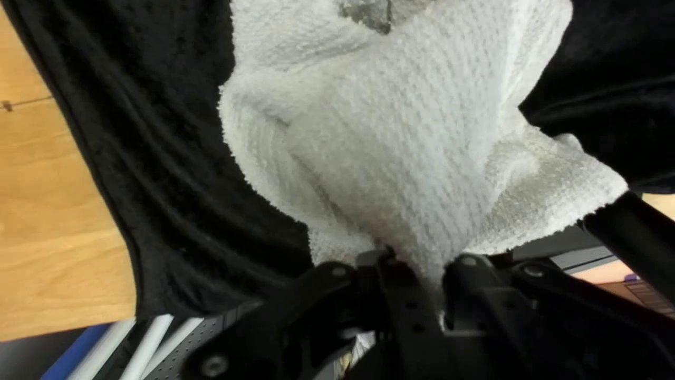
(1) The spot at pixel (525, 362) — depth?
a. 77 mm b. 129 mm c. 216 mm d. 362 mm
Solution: a.
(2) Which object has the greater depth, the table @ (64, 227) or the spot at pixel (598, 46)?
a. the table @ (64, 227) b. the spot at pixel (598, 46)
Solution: a.
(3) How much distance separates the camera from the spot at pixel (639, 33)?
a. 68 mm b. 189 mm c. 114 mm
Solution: b.
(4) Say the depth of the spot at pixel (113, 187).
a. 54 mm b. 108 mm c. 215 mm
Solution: c.
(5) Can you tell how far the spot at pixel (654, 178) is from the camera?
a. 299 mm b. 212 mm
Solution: b.
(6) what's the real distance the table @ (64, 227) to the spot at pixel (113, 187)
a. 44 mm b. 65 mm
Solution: a.
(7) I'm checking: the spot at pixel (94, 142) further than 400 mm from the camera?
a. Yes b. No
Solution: b.
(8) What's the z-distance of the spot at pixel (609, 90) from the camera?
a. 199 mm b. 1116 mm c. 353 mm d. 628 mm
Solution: a.
